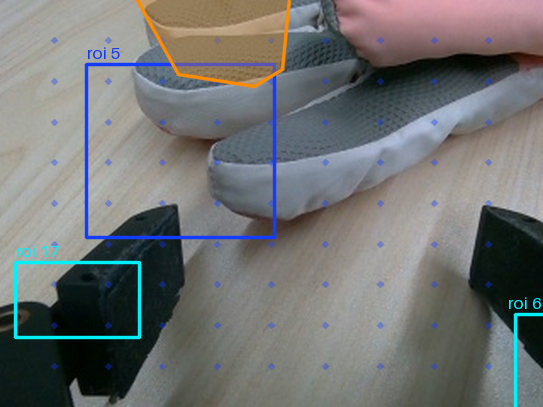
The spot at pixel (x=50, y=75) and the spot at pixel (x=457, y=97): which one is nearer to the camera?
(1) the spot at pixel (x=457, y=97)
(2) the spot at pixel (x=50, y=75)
1
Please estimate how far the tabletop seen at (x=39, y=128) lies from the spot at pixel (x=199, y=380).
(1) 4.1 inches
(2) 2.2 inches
1
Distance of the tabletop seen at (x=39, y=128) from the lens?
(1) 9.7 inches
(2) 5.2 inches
2
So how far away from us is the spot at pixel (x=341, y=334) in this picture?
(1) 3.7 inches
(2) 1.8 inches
1
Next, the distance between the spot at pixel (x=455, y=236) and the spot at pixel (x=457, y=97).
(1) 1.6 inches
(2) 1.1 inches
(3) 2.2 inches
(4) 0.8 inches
1
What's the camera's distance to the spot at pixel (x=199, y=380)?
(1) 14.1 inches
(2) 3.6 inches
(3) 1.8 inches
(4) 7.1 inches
2
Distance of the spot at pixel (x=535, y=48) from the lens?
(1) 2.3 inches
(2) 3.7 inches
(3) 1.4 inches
2
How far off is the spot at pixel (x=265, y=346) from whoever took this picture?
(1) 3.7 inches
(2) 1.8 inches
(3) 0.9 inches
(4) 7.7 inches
1
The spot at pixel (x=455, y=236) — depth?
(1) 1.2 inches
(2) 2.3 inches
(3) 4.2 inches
3
